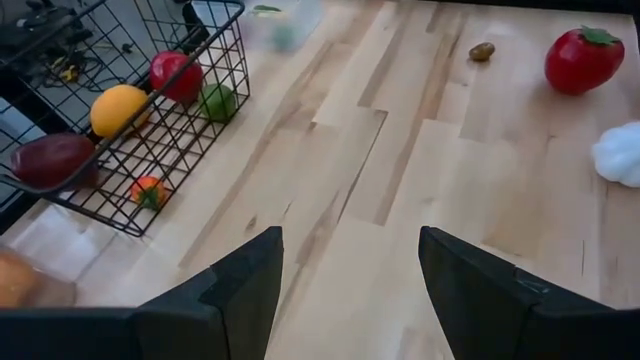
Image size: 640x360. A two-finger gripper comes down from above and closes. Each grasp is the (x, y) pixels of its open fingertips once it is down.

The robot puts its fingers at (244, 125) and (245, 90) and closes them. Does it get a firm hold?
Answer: No

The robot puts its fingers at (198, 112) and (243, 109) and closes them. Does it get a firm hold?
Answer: Yes

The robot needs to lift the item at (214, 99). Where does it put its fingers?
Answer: [[197, 121], [244, 100]]

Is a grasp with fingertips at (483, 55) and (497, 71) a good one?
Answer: No

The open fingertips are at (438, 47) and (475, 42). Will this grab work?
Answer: No

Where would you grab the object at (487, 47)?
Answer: [[462, 52], [499, 57]]

